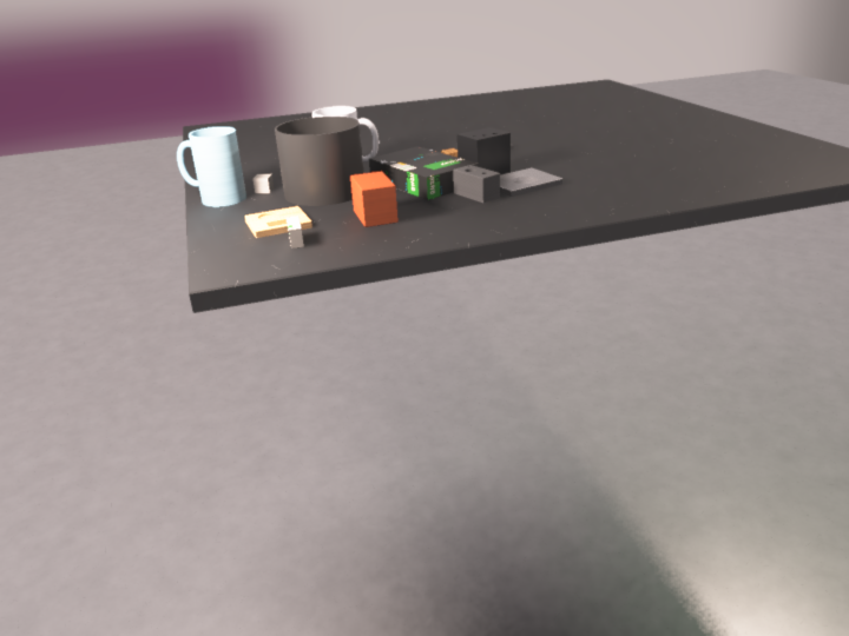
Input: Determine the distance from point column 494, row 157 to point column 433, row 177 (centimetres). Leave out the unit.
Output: 14.9
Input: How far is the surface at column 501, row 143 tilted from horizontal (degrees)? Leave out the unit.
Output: 90
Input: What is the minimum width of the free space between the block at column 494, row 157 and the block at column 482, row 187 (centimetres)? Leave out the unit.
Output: 4.2
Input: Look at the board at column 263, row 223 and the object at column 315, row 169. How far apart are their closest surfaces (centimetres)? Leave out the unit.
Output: 3.4
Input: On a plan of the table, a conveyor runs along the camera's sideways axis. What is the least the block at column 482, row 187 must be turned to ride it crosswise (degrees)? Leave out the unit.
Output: 36
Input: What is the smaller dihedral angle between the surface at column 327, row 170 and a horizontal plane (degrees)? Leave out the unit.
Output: 90
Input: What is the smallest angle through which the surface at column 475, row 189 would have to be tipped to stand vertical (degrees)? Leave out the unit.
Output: 0
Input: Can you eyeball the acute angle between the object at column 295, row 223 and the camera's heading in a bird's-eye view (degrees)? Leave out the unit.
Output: 11
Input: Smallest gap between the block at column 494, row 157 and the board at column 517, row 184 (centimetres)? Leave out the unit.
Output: 2.3
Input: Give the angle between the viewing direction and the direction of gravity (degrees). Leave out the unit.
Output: 63
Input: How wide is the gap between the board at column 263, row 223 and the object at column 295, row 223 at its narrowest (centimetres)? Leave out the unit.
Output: 1.8
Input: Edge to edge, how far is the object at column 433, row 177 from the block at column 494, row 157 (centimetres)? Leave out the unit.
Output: 1.4
